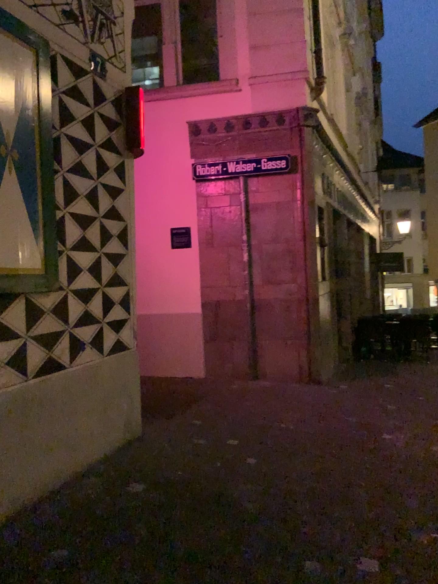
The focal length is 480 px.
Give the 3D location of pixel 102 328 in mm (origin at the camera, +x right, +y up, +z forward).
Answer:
(-880, -327, 3693)

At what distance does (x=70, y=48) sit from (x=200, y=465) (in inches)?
121

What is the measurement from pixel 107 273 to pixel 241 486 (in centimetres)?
183

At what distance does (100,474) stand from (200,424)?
4.22 feet

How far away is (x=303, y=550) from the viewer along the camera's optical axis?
2.34 m

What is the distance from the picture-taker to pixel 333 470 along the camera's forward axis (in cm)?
330

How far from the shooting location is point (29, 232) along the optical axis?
112 inches

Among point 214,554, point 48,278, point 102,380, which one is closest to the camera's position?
point 214,554

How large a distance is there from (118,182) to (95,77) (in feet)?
2.60

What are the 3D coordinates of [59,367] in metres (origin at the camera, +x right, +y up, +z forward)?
(-1.04, -0.54, 3.18)

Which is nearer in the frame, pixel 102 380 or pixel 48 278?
pixel 48 278

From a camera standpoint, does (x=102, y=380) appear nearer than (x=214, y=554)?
No

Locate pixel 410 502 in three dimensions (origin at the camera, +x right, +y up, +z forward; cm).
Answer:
(112, -126, 281)

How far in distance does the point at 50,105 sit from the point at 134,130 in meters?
1.13

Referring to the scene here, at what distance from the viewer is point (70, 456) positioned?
128 inches

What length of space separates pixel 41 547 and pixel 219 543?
0.89 meters

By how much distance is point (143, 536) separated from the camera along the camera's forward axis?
2506 millimetres

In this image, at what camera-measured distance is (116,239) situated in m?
3.90

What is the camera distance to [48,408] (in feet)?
9.98

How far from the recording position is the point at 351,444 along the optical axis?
12.5 ft

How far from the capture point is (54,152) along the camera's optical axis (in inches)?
123

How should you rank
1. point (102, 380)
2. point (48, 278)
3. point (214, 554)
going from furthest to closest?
point (102, 380)
point (48, 278)
point (214, 554)
